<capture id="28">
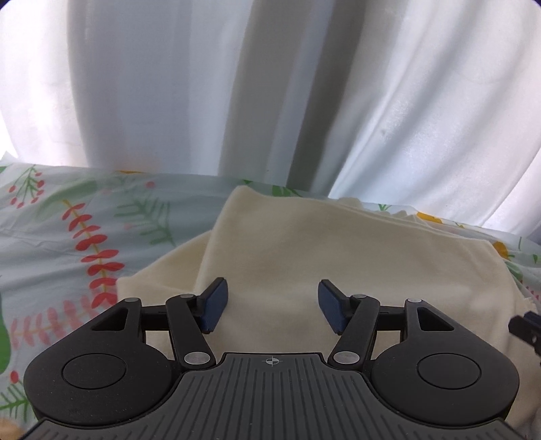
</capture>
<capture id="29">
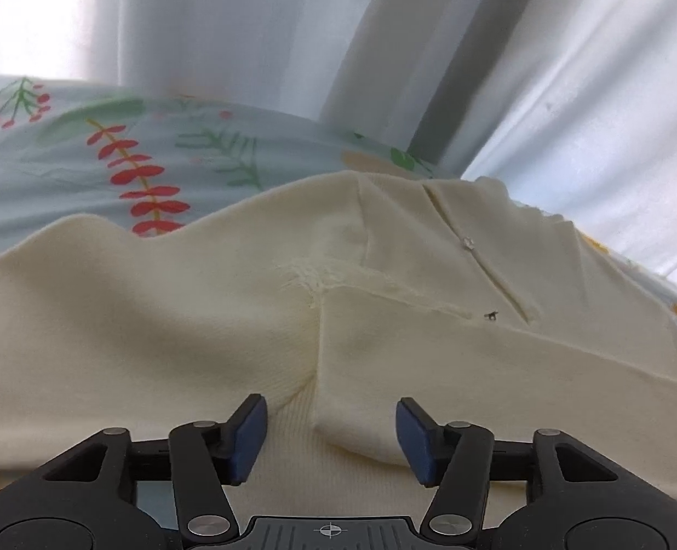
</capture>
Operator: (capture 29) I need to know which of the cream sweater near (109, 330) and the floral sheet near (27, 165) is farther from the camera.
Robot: The floral sheet
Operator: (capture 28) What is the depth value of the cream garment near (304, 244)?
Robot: 0.192 metres
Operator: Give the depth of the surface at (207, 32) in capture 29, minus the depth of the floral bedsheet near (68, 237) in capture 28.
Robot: 0.089 metres
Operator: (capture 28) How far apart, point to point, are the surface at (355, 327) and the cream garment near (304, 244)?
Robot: 0.118 metres
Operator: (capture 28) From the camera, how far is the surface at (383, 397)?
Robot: 0.044 metres
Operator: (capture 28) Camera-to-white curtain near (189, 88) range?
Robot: 0.218 metres
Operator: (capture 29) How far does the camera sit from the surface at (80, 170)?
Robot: 0.213 metres
